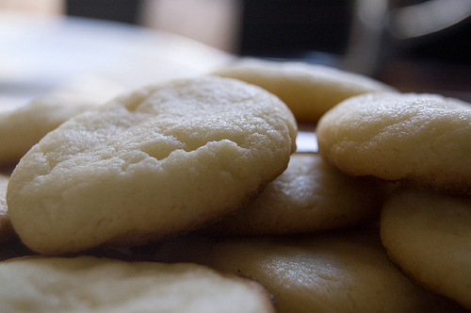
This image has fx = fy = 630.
Query: please estimate depth for the round cookie near <149, 164>
[A] 21.5 centimeters [B] 12.8 centimeters
Result: B
Query: Work out how long the round cookie near <149, 164> is.
[A] 3.7 centimeters [B] 6.2 centimeters
Result: B
